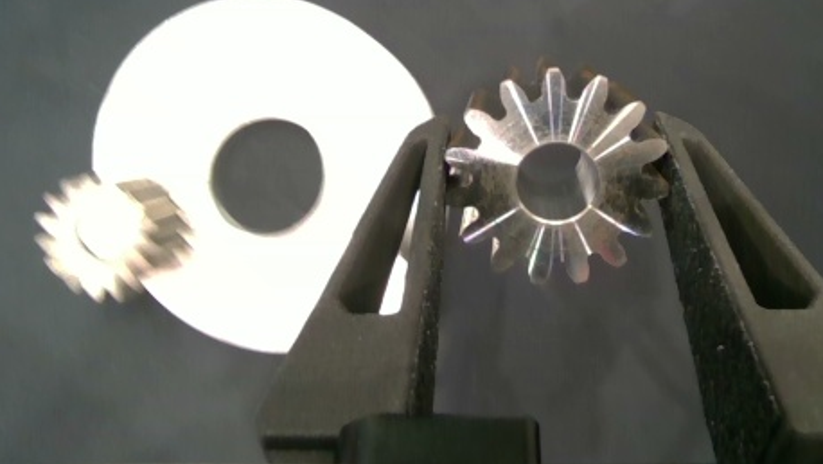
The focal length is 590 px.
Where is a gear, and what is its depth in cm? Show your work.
Pixel: (552, 124)
Opposite edges: (459, 175), (656, 175)
Apparent size = 656 - 459 = 197 px
Physical size ≈ 3.6 cm
Distance = focal length · physical size / apparent size = 590 · 3.6 / 197 = 10.8 cm
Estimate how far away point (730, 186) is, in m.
0.10
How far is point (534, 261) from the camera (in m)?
0.11
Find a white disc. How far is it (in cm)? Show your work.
Pixel: (254, 58)
Opposite edges: (152, 293), (325, 9)
Apparent size = √((325 - 152)² + (293 - 9)²) = 333 px
Physical size ≈ 13.4 cm
Distance = focal length · physical size / apparent size = 590 · 13.4 / 333 = 23.7 cm
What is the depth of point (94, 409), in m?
0.25
